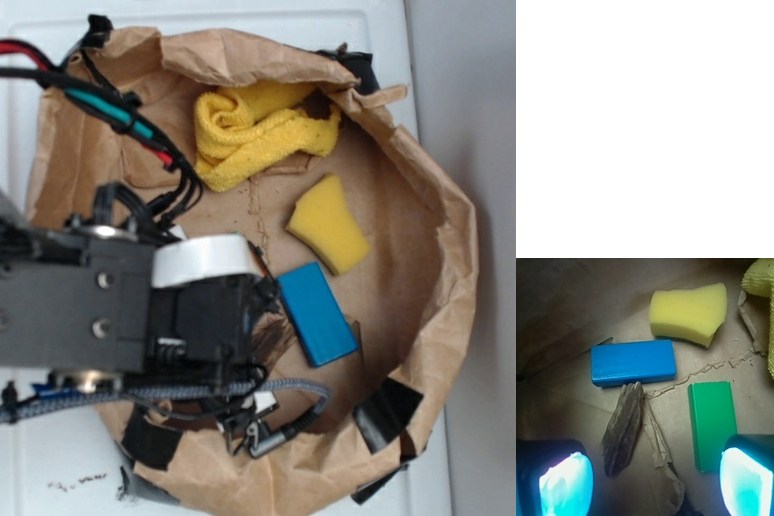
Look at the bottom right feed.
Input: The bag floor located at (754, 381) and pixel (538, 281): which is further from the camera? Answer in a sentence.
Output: From the camera's viewpoint, the farther of the bag floor located at (754, 381) and pixel (538, 281) is the bag floor located at (754, 381).
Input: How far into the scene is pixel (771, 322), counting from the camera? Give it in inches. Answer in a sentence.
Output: Relative to the camera, pixel (771, 322) sits at a depth of 4.1 inches.
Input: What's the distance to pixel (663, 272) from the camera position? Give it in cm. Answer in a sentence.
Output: Seen from the camera, pixel (663, 272) lies at a depth of 14.3 centimetres.
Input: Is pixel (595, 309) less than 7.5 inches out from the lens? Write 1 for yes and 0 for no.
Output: 1
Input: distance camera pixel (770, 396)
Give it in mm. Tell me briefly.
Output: The camera is separated from pixel (770, 396) by 132 millimetres.
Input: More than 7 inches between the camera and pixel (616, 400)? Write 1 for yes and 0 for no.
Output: 0
